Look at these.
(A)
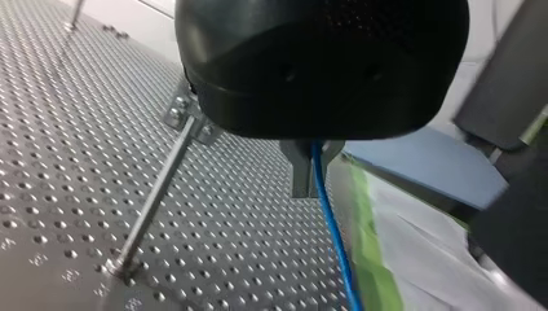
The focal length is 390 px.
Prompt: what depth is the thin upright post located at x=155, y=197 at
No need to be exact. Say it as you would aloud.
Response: Twenty-three centimetres

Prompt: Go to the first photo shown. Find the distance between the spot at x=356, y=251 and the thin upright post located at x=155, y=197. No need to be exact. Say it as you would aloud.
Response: Twenty-eight centimetres

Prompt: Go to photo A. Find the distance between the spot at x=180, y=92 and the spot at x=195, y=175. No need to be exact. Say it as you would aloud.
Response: Twenty-one centimetres

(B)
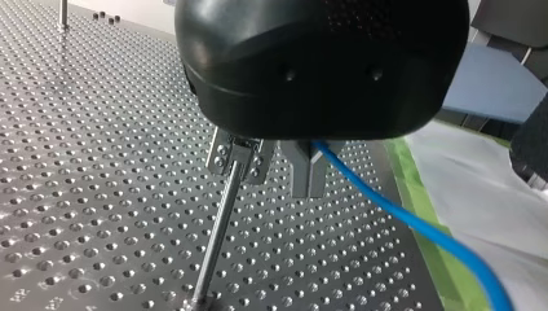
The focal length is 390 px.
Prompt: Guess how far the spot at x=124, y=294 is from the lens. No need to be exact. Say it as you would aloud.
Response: Twenty-five centimetres

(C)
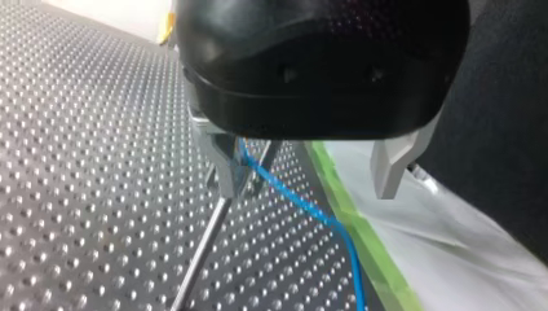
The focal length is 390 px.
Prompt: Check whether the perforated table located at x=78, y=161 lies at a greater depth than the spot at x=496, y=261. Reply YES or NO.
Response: NO

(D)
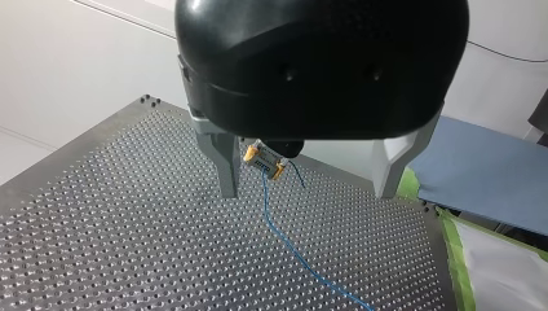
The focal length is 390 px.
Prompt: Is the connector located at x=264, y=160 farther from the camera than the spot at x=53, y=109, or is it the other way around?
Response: The spot at x=53, y=109

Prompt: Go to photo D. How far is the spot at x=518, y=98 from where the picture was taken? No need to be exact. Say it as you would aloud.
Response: One hundred fifty centimetres

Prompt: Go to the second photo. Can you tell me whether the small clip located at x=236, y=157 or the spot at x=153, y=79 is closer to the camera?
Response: The small clip located at x=236, y=157

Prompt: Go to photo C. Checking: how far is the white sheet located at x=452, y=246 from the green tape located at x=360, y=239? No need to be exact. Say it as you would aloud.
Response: Nineteen centimetres

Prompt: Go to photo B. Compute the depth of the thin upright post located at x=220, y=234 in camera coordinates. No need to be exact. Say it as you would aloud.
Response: Twenty-three centimetres

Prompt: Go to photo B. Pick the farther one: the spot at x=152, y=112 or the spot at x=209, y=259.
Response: The spot at x=152, y=112

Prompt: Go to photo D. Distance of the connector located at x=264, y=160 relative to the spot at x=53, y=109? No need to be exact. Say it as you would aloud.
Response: One hundred fifty-two centimetres

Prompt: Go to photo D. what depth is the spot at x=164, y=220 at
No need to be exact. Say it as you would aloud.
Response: Sixty-seven centimetres

